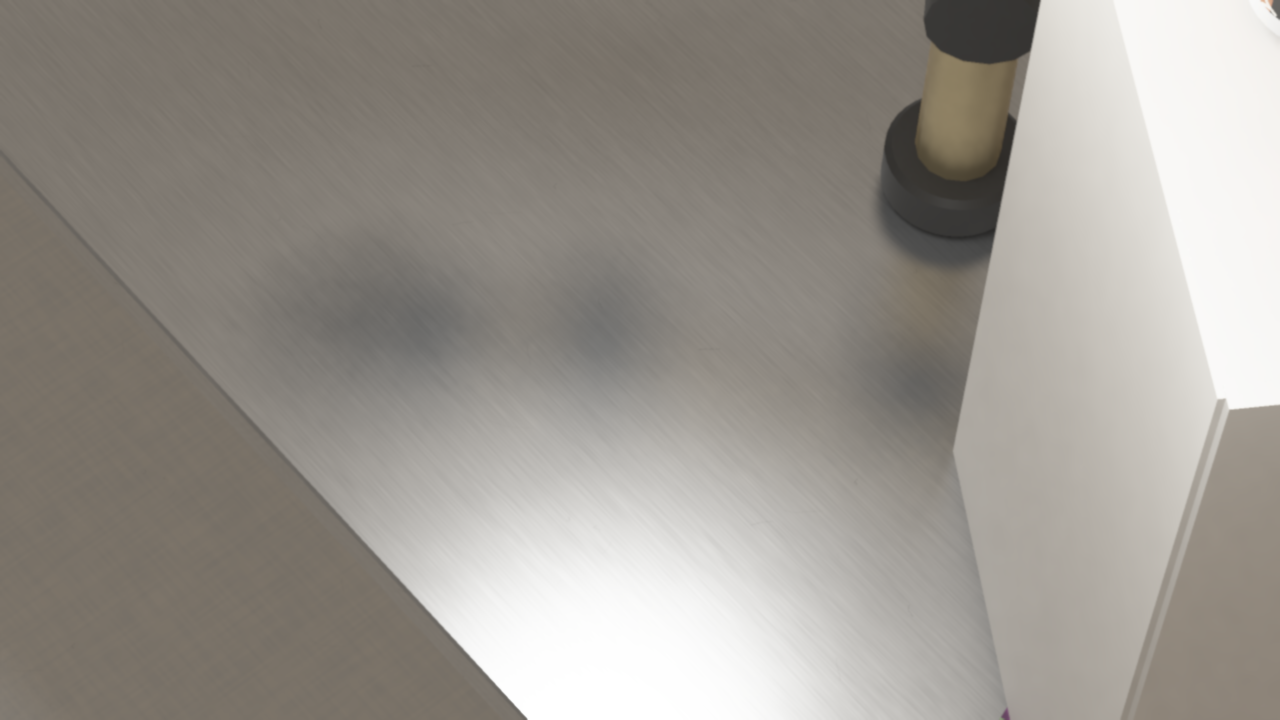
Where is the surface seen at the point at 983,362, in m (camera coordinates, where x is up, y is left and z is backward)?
(-0.001, -0.185, -1.960)

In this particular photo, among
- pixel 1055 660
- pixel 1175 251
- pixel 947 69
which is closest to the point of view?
pixel 1175 251

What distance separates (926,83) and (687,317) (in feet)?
0.63

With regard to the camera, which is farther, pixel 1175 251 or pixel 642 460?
pixel 642 460

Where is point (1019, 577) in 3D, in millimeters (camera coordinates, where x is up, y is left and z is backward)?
(-114, -200, -1919)

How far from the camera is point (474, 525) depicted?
203.8 centimetres

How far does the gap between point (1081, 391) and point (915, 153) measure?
442mm

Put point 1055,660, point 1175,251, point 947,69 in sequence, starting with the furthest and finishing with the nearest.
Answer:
point 947,69 > point 1055,660 > point 1175,251

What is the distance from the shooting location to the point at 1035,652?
189.6cm

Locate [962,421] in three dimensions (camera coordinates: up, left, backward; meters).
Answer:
(-0.034, -0.180, -2.037)

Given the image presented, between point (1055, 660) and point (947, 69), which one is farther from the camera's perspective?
point (947, 69)

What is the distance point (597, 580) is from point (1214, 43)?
0.58 m

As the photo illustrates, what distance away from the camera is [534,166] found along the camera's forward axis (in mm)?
2175

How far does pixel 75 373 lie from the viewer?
3.18 m

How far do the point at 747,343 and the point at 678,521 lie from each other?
0.13 metres

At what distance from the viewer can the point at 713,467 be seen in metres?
2.06

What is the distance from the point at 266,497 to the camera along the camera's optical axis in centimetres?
311.8

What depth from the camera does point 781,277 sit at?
213.6 cm

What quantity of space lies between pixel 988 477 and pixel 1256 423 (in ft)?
1.63

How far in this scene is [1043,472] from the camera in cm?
183.2

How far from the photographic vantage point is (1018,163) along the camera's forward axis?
5.972 ft

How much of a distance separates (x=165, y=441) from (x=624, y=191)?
42.16 inches
